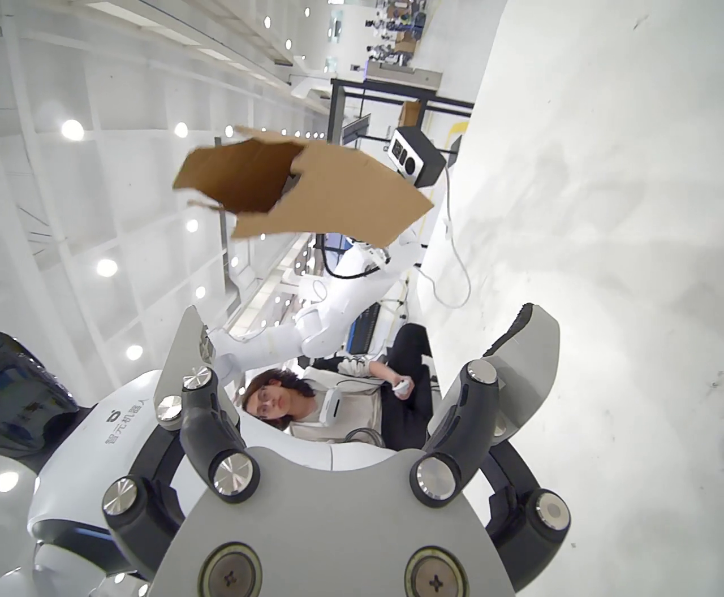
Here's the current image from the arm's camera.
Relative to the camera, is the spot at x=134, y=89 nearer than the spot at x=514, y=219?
No
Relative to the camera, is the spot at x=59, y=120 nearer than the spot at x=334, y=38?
Yes
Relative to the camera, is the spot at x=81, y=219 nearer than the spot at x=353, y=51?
Yes
